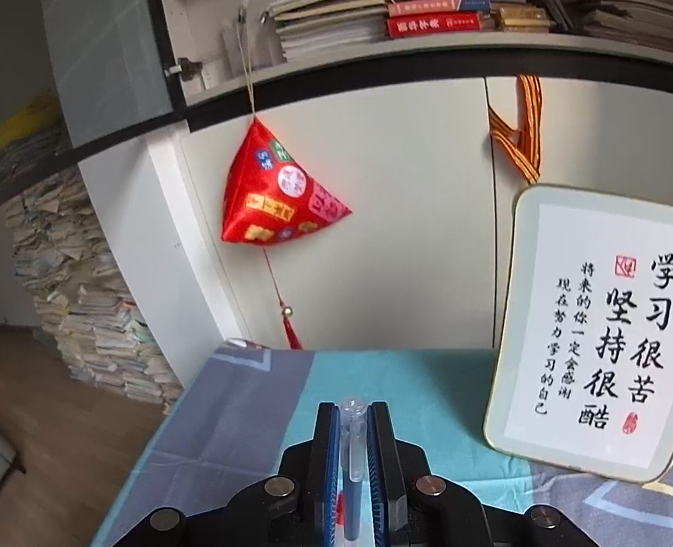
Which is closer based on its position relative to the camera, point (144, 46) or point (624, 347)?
point (624, 347)

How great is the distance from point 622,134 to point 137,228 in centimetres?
86.8

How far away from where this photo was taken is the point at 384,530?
64 mm

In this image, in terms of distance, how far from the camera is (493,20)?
453 millimetres

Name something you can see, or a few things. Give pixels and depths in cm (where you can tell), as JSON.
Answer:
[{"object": "framed calligraphy board", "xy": [607, 333], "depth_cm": 24.1}, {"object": "blue pen", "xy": [353, 503]}]

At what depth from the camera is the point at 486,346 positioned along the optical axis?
2.170 feet

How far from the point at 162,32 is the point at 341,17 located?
1.053 ft

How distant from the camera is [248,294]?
767 mm

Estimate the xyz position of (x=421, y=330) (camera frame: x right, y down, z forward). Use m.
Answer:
(0.159, 0.106, 0.686)

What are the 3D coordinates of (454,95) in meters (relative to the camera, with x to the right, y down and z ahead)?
(0.162, -0.256, 0.470)

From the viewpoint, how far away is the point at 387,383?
0.417m

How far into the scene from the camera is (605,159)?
0.436 m

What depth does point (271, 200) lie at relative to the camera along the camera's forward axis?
0.503m

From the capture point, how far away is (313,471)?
0.271 feet

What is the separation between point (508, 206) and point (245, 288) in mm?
529

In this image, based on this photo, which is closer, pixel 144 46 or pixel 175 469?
pixel 175 469

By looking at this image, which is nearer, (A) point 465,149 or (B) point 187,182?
(A) point 465,149

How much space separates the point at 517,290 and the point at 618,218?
0.353 ft
